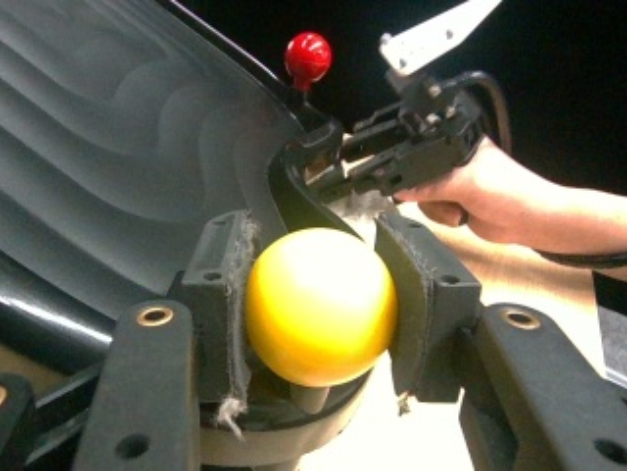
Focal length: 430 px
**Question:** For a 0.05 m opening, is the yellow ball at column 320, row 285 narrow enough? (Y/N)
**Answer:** Y

